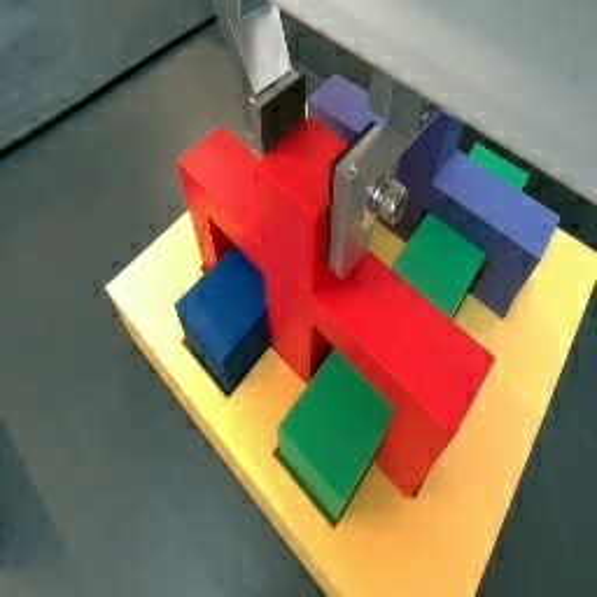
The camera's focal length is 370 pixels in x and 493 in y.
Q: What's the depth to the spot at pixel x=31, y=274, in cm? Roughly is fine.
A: The depth is 30 cm.
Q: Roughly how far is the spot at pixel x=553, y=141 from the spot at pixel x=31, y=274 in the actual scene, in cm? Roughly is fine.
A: The distance is about 35 cm.
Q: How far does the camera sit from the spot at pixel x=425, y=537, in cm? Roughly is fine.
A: 17 cm.
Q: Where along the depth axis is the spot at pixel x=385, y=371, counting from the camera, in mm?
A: 129 mm.
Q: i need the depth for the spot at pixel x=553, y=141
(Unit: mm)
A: It's 65 mm away.
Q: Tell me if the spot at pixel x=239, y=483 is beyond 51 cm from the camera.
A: No
